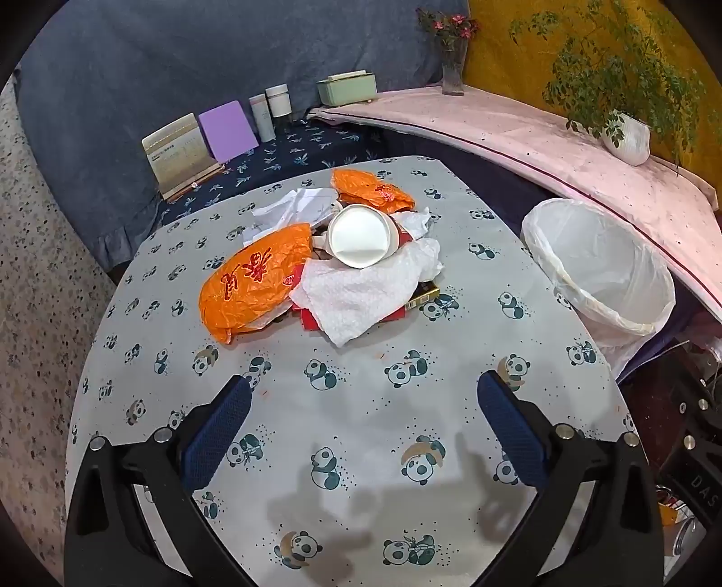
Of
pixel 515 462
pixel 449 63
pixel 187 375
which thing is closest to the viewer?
pixel 515 462

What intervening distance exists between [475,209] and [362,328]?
0.832ft

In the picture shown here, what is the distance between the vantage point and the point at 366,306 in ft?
0.727

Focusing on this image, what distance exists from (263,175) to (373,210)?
55.6 cm

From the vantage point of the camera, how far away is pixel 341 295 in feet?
0.737

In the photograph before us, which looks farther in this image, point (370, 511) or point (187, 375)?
point (187, 375)

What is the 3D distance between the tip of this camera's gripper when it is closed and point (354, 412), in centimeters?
9.1

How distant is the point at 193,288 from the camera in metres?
0.330

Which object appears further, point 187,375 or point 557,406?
point 187,375

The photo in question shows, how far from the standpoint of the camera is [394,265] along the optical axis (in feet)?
0.733

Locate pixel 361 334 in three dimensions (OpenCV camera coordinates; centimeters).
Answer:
(-0.1, 3.7, 24.9)

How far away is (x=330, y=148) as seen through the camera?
718 millimetres

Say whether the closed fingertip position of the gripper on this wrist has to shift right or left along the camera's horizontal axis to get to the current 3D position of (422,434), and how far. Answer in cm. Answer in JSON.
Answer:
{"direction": "right", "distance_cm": 4.5}

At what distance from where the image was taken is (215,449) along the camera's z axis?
7.2 cm

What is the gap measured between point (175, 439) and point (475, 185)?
0.788 m

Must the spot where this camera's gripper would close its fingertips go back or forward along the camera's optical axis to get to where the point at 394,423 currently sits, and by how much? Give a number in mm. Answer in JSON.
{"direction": "forward", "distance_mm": 61}

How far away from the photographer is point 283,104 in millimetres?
821

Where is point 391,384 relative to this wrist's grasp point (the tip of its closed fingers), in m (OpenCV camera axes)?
(0.023, 0.038, 0.083)

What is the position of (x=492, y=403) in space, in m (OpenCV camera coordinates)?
(0.050, 0.043, 0.093)

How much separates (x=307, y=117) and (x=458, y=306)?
101.8cm

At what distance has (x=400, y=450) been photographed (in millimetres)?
176

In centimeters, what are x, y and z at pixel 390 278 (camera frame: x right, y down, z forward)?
(2.2, -1.2, 22.1)

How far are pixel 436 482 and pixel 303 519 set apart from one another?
99mm

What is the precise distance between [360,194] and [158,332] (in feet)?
1.048

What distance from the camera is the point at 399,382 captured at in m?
0.214

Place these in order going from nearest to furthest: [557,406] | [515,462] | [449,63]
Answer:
[515,462] < [557,406] < [449,63]

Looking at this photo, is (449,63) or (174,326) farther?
(449,63)
